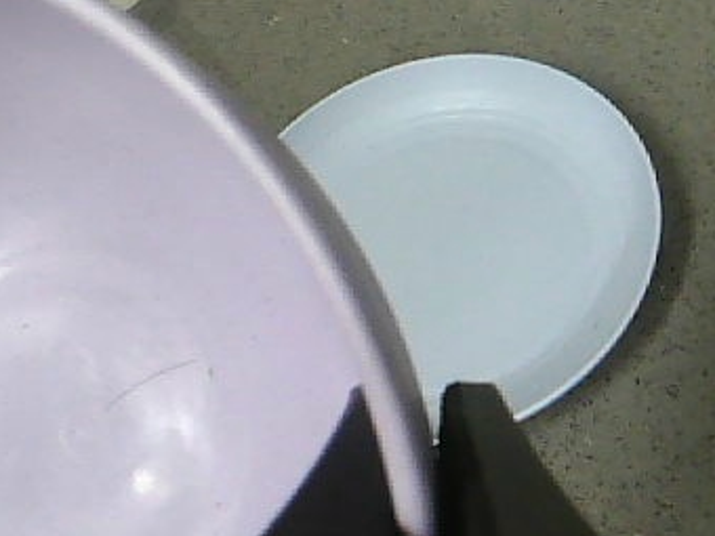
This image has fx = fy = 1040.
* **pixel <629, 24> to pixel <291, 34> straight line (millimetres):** 208
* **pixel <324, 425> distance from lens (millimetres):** 137
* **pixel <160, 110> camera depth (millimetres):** 131
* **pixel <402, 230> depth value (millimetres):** 518
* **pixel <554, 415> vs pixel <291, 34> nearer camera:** pixel <554, 415>
